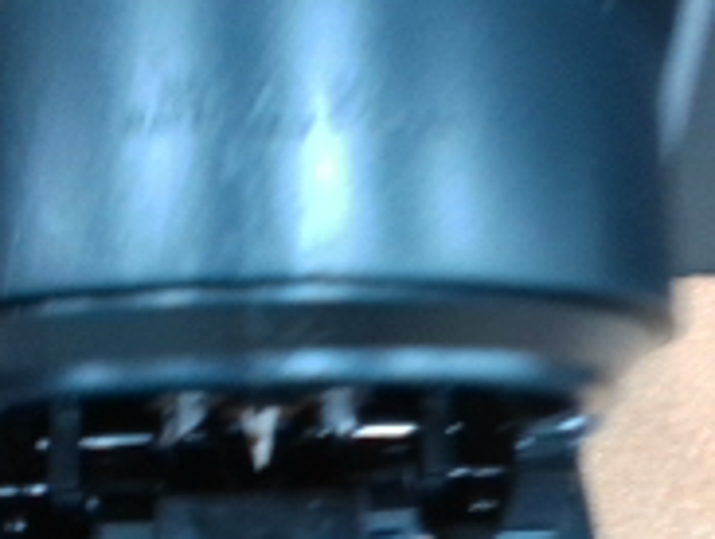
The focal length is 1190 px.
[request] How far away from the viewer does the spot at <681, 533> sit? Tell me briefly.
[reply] The estimated depth of the spot at <681, 533> from the camera is 0.508 m.
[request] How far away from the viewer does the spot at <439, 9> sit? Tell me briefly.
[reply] The estimated depth of the spot at <439, 9> from the camera is 0.118 m.
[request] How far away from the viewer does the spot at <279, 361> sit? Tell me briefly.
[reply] The estimated depth of the spot at <279, 361> from the camera is 0.113 m.
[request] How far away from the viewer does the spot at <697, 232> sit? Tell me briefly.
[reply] The estimated depth of the spot at <697, 232> from the camera is 0.568 m.
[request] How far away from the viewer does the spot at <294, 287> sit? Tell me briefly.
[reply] The estimated depth of the spot at <294, 287> from the camera is 0.111 m.
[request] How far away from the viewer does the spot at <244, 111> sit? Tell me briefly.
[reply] The estimated depth of the spot at <244, 111> from the camera is 0.112 m.
